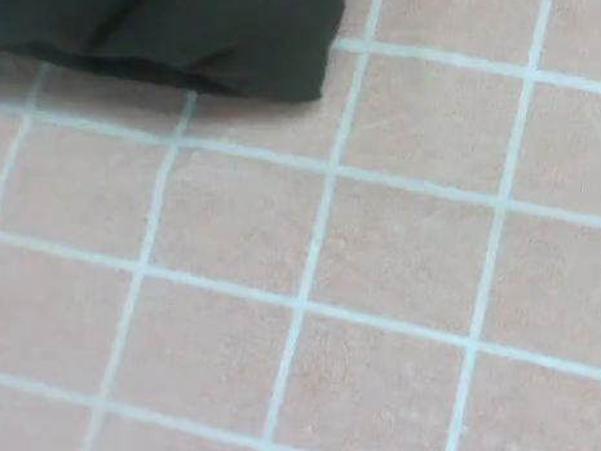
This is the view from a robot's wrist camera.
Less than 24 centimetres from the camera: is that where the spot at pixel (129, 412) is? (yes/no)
No.

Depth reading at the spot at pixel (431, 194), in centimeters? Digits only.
32.5

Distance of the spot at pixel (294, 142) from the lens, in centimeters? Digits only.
33.5

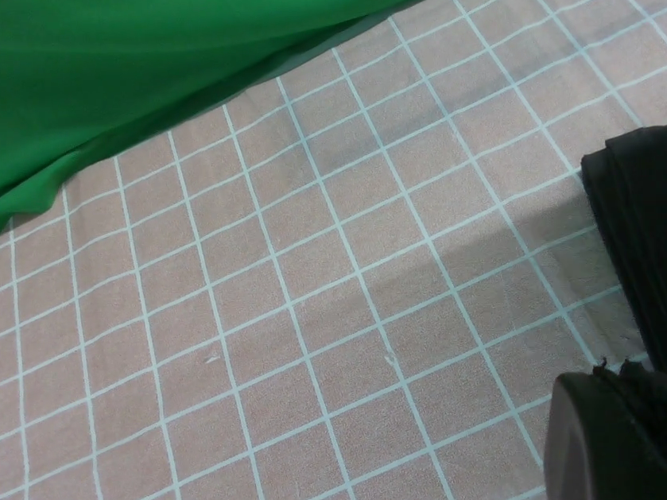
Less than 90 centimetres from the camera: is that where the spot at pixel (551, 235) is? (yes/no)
Yes.

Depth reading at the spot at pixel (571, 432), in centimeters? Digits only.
10.5

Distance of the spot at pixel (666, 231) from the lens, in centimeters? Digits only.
38.4

